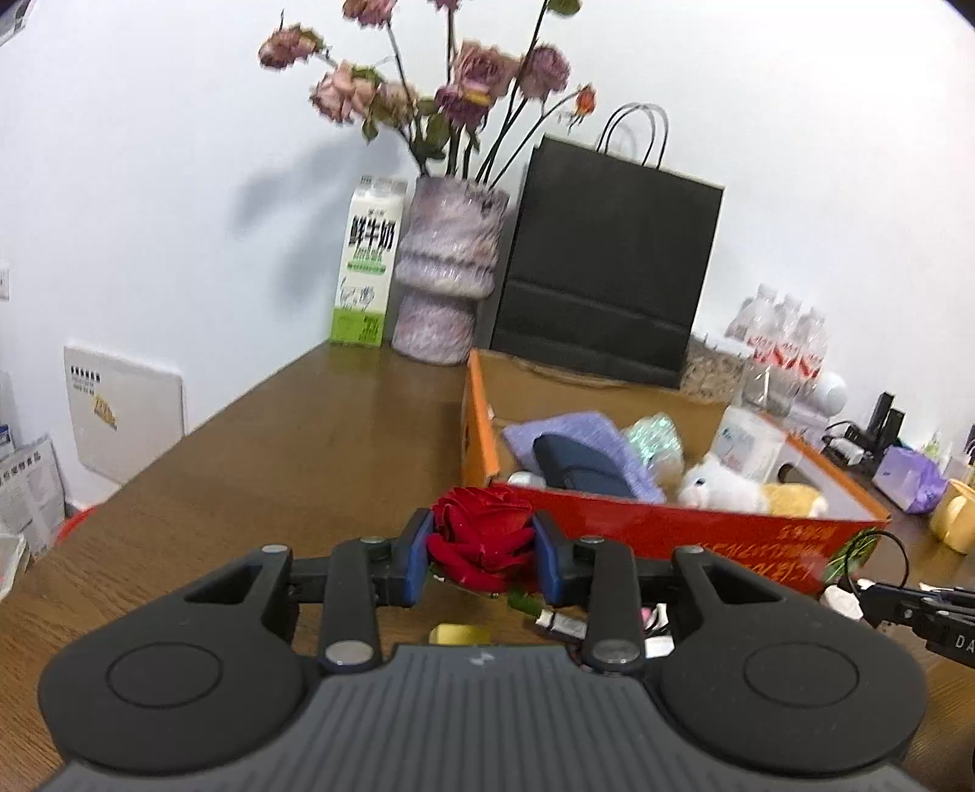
> From the milk carton at (373,223) to the vase at (448,248): what is the 3D move in camera-relative left/right, up/down and forward/back?
(a) 4.0 inches left, 1.9 inches down, 0.8 inches back (b) 4.0 inches left, 1.9 inches up, 0.8 inches back (c) 4.0 inches right, 1.9 inches down, 0.8 inches back (d) 4.0 inches right, 1.9 inches up, 0.8 inches back
(c)
> Is the vase at (448,248) less wide than 10 inches?
(a) Yes (b) No
(a)
> camera frame: the location of the milk carton at (373,223) relative to the red cardboard box at (509,388), as left/right, up/down, forward/back distances?
(a) 6.7 inches right, 8.9 inches down, 5.0 inches forward (b) 6.7 inches left, 8.9 inches up, 5.0 inches forward (c) 6.7 inches left, 8.9 inches down, 5.0 inches forward (d) 6.7 inches right, 8.9 inches up, 5.0 inches forward
(b)
